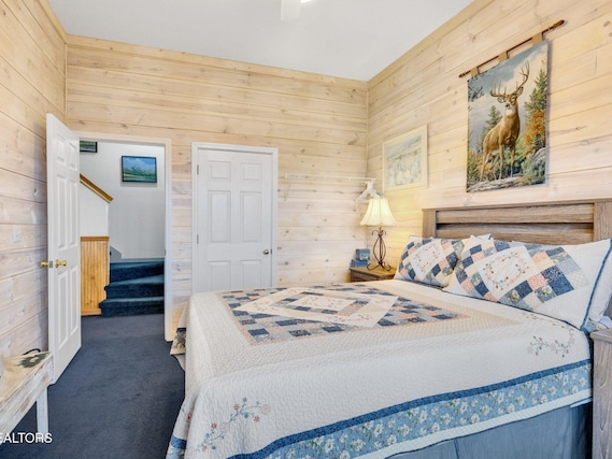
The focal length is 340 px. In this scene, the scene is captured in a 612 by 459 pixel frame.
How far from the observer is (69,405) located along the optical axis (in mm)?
2201

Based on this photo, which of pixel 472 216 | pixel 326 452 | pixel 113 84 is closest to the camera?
pixel 326 452

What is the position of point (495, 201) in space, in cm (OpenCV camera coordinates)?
(136, -20, 250)

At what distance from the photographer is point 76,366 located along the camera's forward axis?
9.13ft

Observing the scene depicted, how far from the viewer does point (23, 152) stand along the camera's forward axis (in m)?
2.34

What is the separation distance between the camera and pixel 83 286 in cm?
429

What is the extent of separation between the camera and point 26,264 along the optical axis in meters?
2.36

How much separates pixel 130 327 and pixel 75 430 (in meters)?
1.96

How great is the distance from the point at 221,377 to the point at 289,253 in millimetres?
2780

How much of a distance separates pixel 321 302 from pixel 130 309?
3.24 metres

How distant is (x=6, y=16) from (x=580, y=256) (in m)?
3.47

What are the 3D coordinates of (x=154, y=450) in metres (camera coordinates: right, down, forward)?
(-0.79, 1.16, 1.79)

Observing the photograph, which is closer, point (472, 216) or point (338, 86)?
point (472, 216)

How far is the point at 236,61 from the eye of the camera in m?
3.58

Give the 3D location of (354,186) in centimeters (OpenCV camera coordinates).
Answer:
(57, -51, 412)

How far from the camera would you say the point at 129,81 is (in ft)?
10.7

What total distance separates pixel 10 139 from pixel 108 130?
112 centimetres

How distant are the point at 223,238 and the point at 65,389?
1.79 meters

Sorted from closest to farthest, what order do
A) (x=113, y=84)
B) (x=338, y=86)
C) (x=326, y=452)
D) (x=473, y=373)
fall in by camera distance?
(x=326, y=452)
(x=473, y=373)
(x=113, y=84)
(x=338, y=86)

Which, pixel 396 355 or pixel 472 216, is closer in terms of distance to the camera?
pixel 396 355

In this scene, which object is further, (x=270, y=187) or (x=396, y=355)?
(x=270, y=187)

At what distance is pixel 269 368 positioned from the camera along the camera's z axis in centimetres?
113

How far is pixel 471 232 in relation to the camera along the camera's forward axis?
2.64 meters
